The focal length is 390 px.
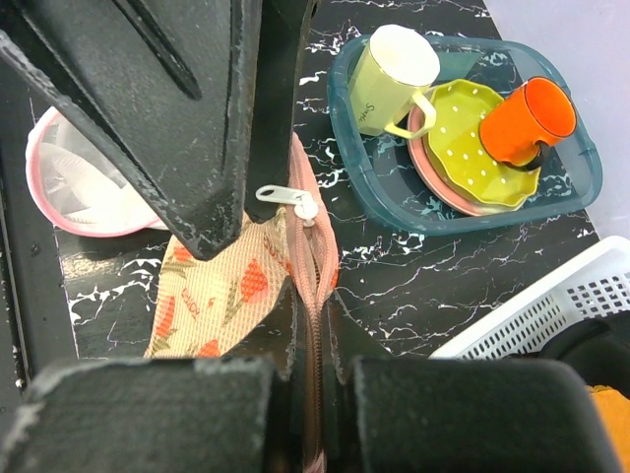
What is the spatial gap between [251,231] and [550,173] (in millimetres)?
580

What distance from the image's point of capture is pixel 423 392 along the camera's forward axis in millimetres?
33

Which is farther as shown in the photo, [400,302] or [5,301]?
[400,302]

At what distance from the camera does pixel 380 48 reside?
0.40m

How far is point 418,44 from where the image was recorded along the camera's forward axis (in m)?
0.42

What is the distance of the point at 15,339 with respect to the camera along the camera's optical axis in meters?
0.33

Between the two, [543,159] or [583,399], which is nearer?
[583,399]

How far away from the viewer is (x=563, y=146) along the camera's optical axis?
0.57 meters

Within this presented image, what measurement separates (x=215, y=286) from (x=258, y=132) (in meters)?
0.11

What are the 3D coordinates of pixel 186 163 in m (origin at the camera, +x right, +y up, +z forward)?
(-0.029, 0.017, 0.085)

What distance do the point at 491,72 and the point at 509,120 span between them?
0.18m

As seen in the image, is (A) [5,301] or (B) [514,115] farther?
(B) [514,115]

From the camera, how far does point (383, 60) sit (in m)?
0.40

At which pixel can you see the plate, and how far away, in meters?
(458,127), 0.532 meters

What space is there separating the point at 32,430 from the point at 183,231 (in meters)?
0.06

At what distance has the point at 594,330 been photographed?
42.0cm

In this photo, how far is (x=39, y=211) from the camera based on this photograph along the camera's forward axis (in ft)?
1.20

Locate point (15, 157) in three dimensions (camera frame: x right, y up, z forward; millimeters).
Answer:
(-298, 82, 374)
